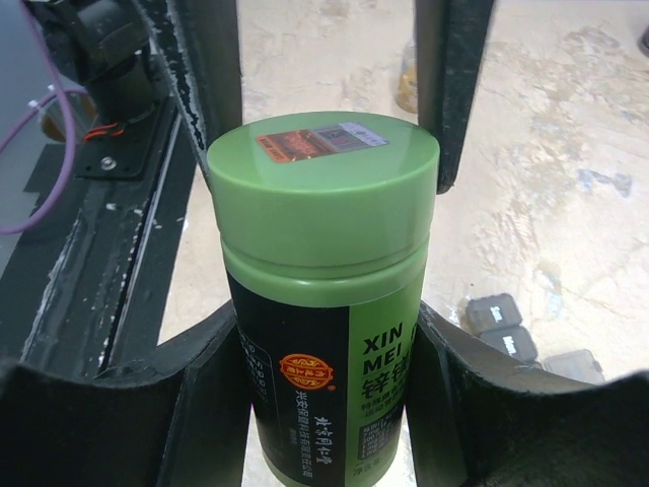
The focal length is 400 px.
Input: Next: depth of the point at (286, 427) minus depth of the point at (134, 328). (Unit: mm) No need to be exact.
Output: Around -238mm
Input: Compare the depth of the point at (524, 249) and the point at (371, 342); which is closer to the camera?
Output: The point at (371, 342)
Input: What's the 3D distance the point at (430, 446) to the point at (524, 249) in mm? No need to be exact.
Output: Around 325mm
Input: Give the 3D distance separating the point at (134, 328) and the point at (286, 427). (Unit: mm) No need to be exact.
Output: Around 287mm
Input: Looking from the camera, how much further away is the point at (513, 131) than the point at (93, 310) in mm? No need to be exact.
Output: Around 112mm
